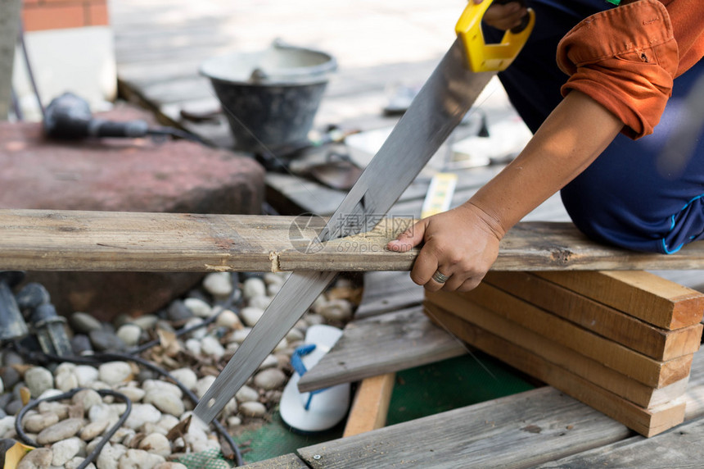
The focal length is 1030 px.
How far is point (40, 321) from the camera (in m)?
1.686
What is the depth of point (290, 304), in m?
1.377
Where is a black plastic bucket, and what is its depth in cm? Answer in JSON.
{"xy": [269, 93], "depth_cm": 232.0}
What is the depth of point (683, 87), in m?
1.405
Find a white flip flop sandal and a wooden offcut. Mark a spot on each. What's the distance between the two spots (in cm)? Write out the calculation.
White flip flop sandal: pixel (320, 399), depth: about 163.8 cm
Wooden offcut: pixel (557, 356), depth: about 153.1 cm
Offset across the image: about 36.5 cm
Depth offset = 163.8 - 153.1 = 10.7 cm
Total distance = sqrt(offset across the image^2 + depth offset^2) = sqrt(36.5^2 + 10.7^2) = 38.0 cm
